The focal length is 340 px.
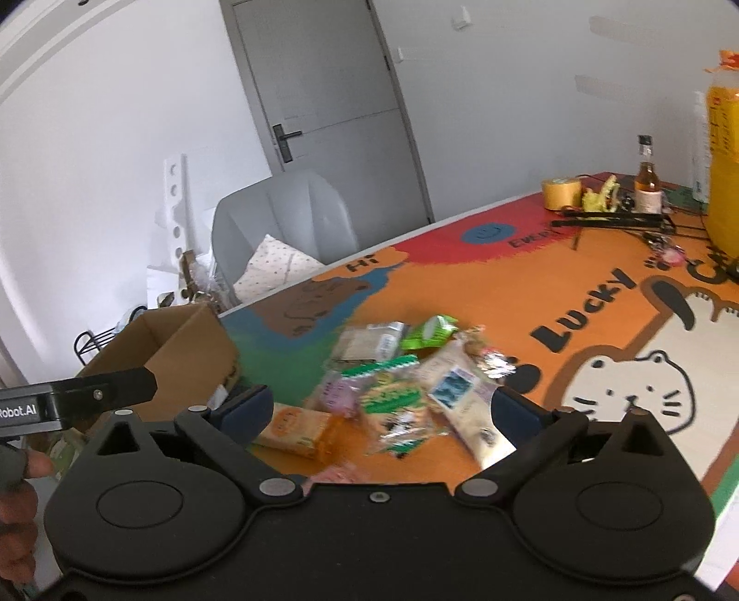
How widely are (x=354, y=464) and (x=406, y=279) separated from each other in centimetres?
31.2

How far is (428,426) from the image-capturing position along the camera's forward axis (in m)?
0.243

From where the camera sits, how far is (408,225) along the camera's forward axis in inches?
87.70

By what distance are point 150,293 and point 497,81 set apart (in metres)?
1.910

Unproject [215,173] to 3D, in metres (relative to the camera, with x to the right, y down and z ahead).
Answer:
(-0.934, -0.748, 1.703)

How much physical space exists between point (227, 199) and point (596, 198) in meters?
1.112

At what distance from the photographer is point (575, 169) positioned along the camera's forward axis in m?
0.939

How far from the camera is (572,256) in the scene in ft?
1.386

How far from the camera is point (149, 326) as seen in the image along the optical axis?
1.323ft

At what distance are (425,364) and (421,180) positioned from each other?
2.018 metres

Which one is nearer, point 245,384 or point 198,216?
point 245,384

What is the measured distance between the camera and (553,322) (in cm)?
32.3

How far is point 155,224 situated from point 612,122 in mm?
2194

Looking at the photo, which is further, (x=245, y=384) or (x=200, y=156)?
(x=200, y=156)

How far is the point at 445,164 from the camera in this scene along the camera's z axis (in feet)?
5.812

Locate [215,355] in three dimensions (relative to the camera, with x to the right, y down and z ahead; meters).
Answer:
(-0.177, 0.054, 0.341)

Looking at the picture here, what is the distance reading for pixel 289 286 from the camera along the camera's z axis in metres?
0.608

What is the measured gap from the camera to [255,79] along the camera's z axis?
1.561m

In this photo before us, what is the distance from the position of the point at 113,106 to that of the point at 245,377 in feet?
6.814

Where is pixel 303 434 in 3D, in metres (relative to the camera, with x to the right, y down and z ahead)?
(-0.060, 0.102, 0.256)

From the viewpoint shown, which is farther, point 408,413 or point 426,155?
point 426,155

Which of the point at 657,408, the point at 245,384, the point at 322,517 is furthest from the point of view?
the point at 245,384

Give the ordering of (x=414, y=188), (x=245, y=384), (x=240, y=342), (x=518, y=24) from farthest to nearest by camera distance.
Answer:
(x=414, y=188), (x=518, y=24), (x=240, y=342), (x=245, y=384)
